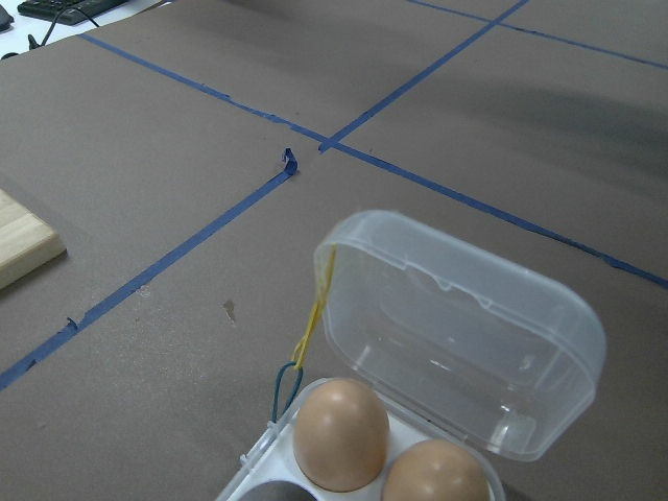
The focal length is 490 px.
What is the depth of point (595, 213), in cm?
39.6
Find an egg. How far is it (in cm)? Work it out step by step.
Location: (341, 427)
Endpoints: (293, 435), (388, 435)
Apparent size = 388 - 293 = 95 px
Actual size: about 4.1 cm
Distance = focal length * actual size / apparent size = 490 * 4.1 / 95 = 21.1 cm
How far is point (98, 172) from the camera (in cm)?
41.4
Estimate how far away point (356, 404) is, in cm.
20.2
